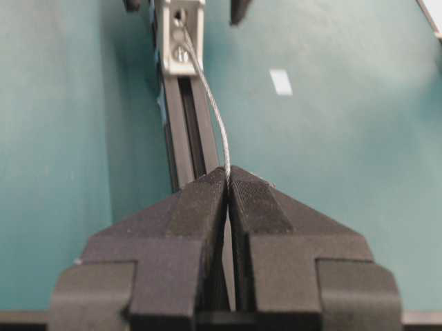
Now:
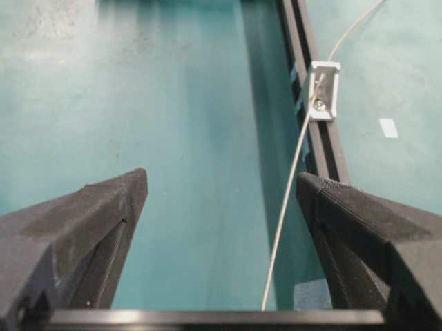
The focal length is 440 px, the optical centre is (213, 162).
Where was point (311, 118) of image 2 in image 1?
[168, 73]
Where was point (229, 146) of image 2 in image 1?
[63, 114]
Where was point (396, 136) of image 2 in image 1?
[290, 93]
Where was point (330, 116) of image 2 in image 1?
[194, 71]
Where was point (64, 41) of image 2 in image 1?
out of view
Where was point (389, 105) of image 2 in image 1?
[282, 53]
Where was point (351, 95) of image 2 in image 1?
[236, 40]
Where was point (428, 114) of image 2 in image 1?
[330, 63]
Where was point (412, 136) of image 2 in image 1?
[310, 93]
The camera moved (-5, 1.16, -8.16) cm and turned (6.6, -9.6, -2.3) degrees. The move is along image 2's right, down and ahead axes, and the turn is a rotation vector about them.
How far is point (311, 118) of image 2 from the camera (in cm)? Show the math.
Match in image 1: (168, 73)
Lens distortion: small
Without the rotation = (168, 73) rotated by (-6.6, 9.6, 2.3) degrees = (245, 125)
Disparity in x = 245 - 311 = -66 px
Pixels from centre = 245 - 213 = 32 px
Depth = (focal length * move right - pixels from centre * move ahead) / disparity = (440 * (-5) - 32 * (-8.16)) / (-66) = (-2200 - (-261.12)) / (-66) = -1938.88 / (-66) = 29.4 cm
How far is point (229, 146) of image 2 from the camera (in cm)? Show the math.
Match in image 1: (63, 114)
Lens distortion: small
Without the rotation = (63, 114) rotated by (-6.6, 9.6, 2.3) degrees = (143, 162)
Disparity in x = 143 - 229 = -86 px
Pixels from centre = 143 - 213 = -70 px
Depth = (focal length * move right - pixels from centre * move ahead) / disparity = (440 * (-5) - (-70) * (-8.16)) / (-86) = (-2200 - 571.2) / (-86) = -2771.2 / (-86) = 32.2 cm
